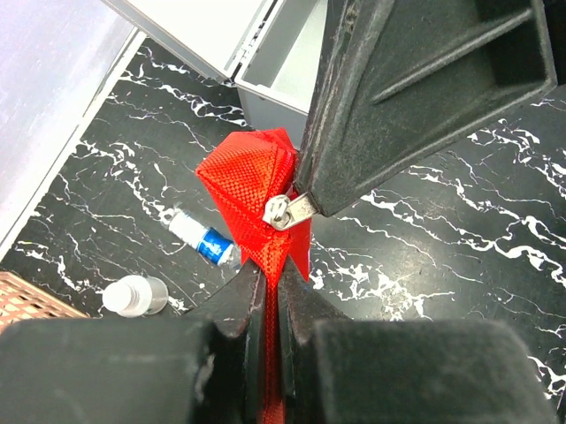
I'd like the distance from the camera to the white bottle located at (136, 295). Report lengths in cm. The white bottle located at (136, 295) sits 36.0 cm from the camera.
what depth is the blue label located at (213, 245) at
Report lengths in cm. Seen from the camera, the blue label located at (213, 245) lies at a depth of 42.5 cm.
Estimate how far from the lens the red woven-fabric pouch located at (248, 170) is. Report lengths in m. Along the camera's viewing axis, the red woven-fabric pouch located at (248, 170) is 0.104 m out.
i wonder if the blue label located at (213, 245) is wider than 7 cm no
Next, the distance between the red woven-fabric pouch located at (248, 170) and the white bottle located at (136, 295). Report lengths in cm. The estimated distance from the white bottle located at (136, 295) to the red woven-fabric pouch located at (248, 170) is 30.7 cm.
